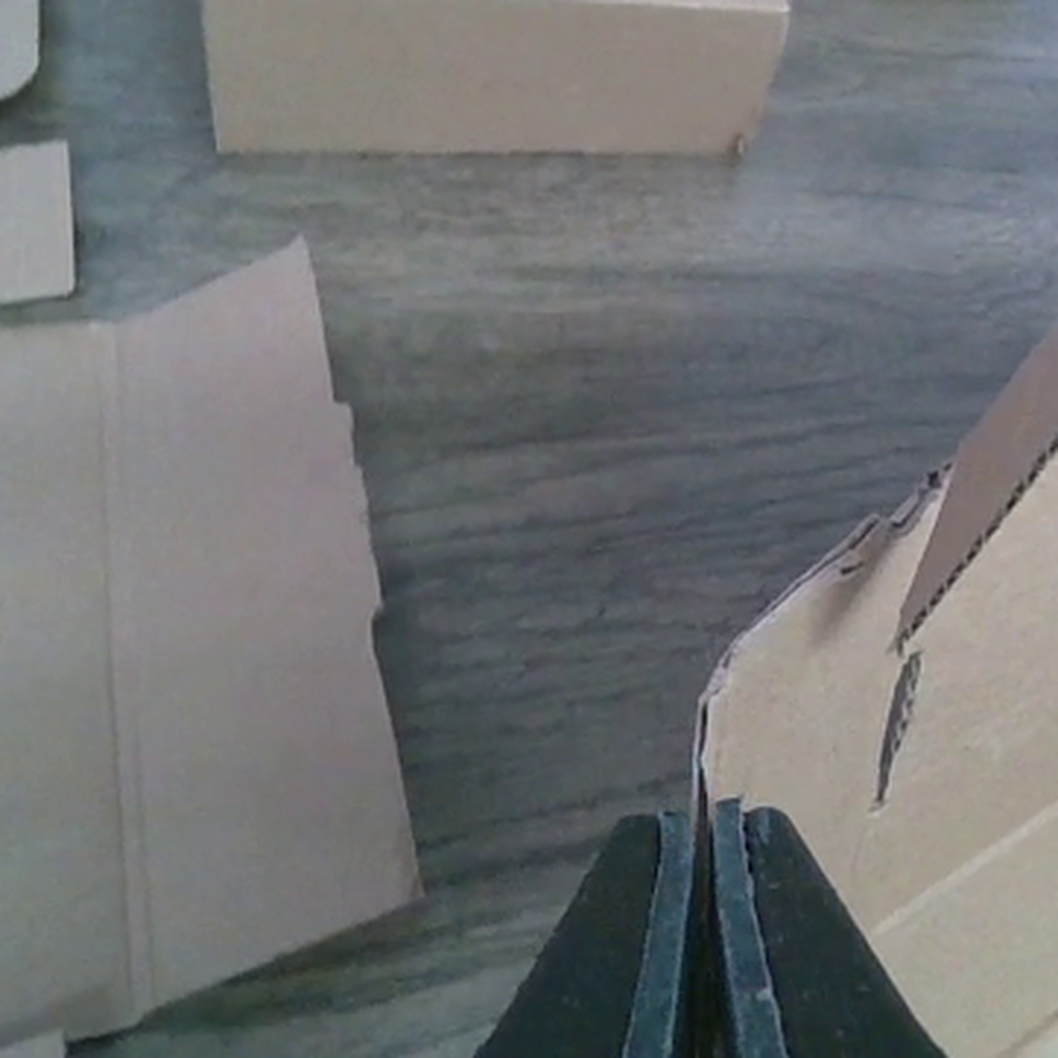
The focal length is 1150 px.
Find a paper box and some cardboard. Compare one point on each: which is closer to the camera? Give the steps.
Paper box: pixel (1050, 714), depth: about 20.9 cm
Cardboard: pixel (322, 65), depth: about 34.2 cm
Depths: 20.9 < 34.2
Closer to the camera: paper box
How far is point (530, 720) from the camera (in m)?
0.272
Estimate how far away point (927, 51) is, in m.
0.499
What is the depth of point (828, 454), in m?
0.346
